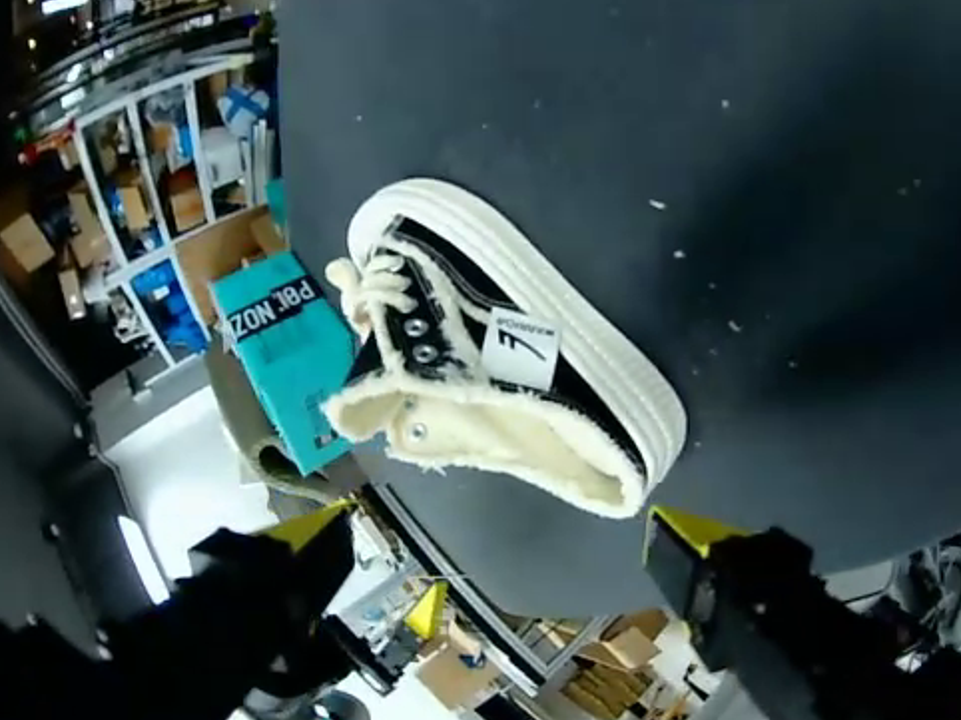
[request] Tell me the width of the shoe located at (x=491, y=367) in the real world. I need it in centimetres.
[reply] 12.7 cm
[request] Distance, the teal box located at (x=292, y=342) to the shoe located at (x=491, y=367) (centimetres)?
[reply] 42.4 cm
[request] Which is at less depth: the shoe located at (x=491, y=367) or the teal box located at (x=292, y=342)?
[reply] the shoe
